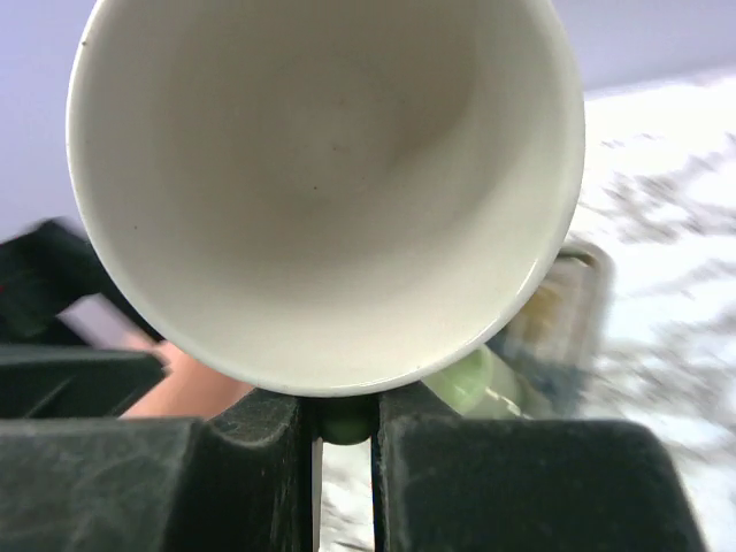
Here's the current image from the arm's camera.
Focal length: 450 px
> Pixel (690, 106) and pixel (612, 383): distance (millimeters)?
355 millimeters
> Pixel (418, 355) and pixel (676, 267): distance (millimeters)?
468 millimeters
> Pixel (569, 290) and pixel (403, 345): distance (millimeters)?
468 millimeters
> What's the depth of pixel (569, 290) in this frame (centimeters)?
50.5 centimeters
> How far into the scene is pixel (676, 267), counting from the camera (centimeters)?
44.7 centimeters
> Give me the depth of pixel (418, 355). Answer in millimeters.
87 millimeters
